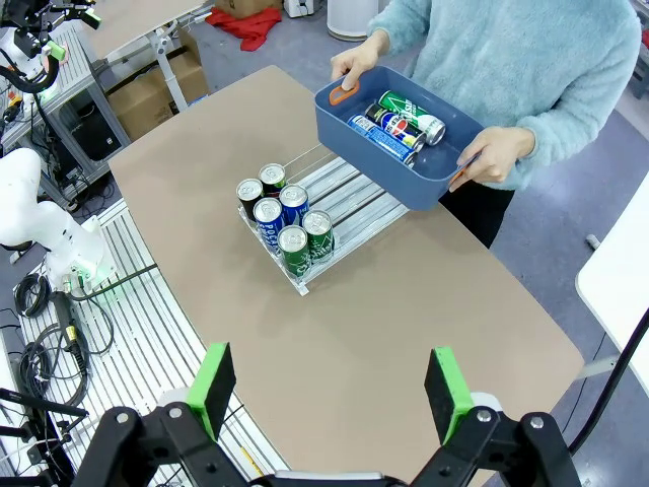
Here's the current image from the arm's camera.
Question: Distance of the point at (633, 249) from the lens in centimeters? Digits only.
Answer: 73.5

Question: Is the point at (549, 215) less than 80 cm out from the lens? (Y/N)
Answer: N

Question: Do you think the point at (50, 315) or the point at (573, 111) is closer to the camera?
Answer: point at (573, 111)

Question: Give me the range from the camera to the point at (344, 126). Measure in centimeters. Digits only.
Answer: 59.5

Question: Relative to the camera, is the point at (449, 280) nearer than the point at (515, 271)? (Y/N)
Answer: Y

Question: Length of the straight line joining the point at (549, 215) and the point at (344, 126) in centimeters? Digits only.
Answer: 172.1

